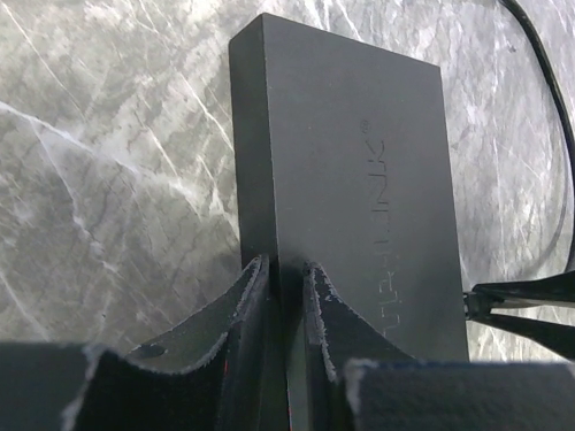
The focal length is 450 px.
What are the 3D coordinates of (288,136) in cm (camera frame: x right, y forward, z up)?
(0.0, 15.0, 2.6)

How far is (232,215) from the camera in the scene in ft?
0.549

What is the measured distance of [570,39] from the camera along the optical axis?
1.310 ft

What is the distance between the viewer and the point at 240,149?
0.165 m

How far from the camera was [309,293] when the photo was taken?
0.372 feet

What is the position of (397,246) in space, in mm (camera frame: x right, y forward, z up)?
(42, 171, -12)

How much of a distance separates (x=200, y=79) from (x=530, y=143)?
0.263 metres

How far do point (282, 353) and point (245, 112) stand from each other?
3.31 inches

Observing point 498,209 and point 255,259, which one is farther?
point 498,209

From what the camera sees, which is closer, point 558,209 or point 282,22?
point 282,22

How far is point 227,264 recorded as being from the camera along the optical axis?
0.164m

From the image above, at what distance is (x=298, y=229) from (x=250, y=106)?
0.047 metres

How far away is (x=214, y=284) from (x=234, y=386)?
8.4 cm

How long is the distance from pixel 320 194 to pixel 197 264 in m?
0.049

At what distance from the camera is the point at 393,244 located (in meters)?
0.170

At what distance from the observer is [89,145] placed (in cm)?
14.0

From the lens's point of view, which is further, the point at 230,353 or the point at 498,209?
the point at 498,209

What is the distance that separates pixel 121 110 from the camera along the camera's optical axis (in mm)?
147

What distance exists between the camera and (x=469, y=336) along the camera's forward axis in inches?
9.83

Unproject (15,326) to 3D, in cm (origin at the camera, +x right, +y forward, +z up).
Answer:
(-7.4, 12.3, -3.0)

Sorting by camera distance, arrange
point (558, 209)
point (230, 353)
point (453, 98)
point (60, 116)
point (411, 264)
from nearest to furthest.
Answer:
point (230, 353)
point (60, 116)
point (411, 264)
point (453, 98)
point (558, 209)

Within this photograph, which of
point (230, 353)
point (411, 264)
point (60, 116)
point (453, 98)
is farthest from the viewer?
point (453, 98)

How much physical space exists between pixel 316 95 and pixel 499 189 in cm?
18.4
